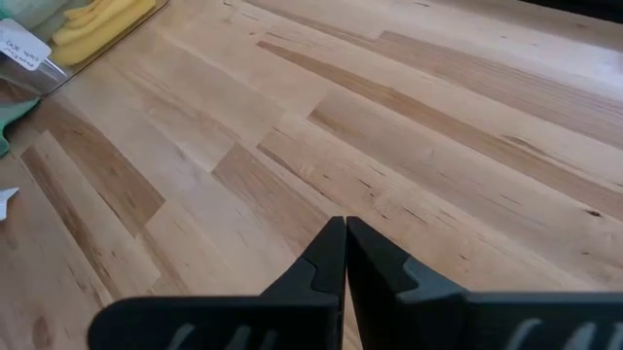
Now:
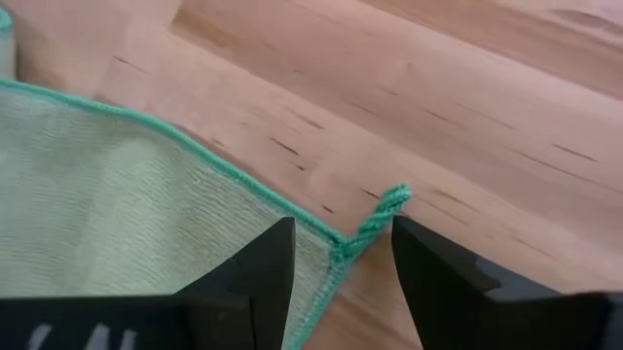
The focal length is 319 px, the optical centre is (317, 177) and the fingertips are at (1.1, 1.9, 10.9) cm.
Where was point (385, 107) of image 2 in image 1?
[419, 169]
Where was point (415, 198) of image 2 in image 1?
[431, 215]
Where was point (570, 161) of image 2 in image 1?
[508, 203]
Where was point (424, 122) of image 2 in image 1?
[438, 178]
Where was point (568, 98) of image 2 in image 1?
[508, 174]
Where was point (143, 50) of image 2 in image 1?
[290, 126]
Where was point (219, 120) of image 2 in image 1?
[329, 166]
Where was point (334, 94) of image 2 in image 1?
[393, 160]
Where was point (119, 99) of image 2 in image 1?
[272, 150]
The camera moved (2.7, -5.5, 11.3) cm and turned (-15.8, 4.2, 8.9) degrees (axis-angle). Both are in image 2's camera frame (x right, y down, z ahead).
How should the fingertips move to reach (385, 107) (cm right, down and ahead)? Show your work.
Same point in image 1: (419, 169)
Lens distortion: small
Corrected for the turn = (419, 169) rotated by (15.8, -4.2, -8.9) degrees = (389, 65)
Shift in y = 65 - 107 = -42 px
Pixels from centre = 65 - 177 = -112 px
Depth = (focal length * move down - pixels from centre * move ahead) / shift = (319 * (-5.5) - (-112) * 11.3) / (-42) = (-1754.5 - (-1265.6)) / (-42) = -488.9 / (-42) = 11.6 cm
Right of the camera = (x - centre x) * depth / focal length = (385 - 317) * 11.6 / 319 = 2.5 cm
Down from the camera = (y - centre y) * depth / focal length = (107 - 177) * 11.6 / 319 = -2.5 cm
From the fingertips = (right, down, depth) - fingertips = (2.5, -2.5, 11.6) - (1.1, 1.9, 10.9) = (1.4, -4.4, 0.7) cm
Would the fingertips close on that exact spot? no
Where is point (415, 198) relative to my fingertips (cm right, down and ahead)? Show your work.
Same point in image 1: (431, 215)
Lens distortion: small
Corrected for the turn = (431, 215) rotated by (15.8, -4.2, -8.9) degrees = (404, 111)
Shift in y = 111 - 198 = -87 px
Pixels from centre = 111 - 177 = -66 px
Depth = (focal length * move down - pixels from centre * move ahead) / shift = (319 * (-5.5) - (-66) * 11.3) / (-87) = (-1754.5 - (-745.8)) / (-87) = -1008.7 / (-87) = 11.6 cm
Right of the camera = (x - centre x) * depth / focal length = (415 - 317) * 11.6 / 319 = 3.6 cm
Down from the camera = (y - centre y) * depth / focal length = (198 - 177) * 11.6 / 319 = 0.8 cm
From the fingertips = (right, down, depth) - fingertips = (3.6, 0.8, 11.6) - (1.1, 1.9, 10.9) = (2.5, -1.1, 0.7) cm
Would the fingertips close on that exact spot? maybe
